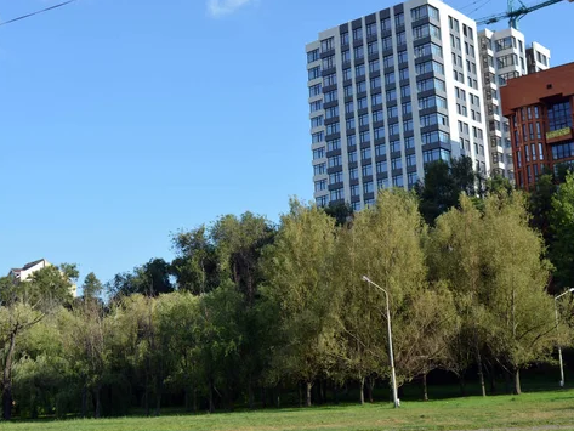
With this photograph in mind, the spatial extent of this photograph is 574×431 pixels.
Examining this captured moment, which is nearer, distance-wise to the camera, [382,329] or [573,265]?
[382,329]

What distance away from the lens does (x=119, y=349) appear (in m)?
66.1

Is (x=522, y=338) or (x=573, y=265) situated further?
(x=573, y=265)

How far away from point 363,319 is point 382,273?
3.47 meters

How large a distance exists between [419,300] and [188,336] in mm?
20250

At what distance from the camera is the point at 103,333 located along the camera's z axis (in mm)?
66154

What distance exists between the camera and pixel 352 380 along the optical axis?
2408 inches

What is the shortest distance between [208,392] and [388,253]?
19.1m

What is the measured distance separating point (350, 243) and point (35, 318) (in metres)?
30.7

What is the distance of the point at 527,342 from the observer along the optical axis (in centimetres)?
5544

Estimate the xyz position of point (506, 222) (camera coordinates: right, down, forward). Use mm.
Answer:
(16112, 537, 56540)

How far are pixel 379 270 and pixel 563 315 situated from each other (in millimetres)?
14861

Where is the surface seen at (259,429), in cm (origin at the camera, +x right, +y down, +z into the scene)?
(-106, 810, 2944)

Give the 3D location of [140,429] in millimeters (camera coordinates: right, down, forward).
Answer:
(-6267, 9122, 33244)

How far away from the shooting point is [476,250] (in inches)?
2219

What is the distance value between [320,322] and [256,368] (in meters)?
10.8

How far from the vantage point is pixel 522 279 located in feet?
180

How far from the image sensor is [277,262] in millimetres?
58815

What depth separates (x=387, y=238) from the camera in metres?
54.5

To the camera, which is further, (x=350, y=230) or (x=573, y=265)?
(x=573, y=265)

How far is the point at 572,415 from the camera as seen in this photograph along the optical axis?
26686 mm
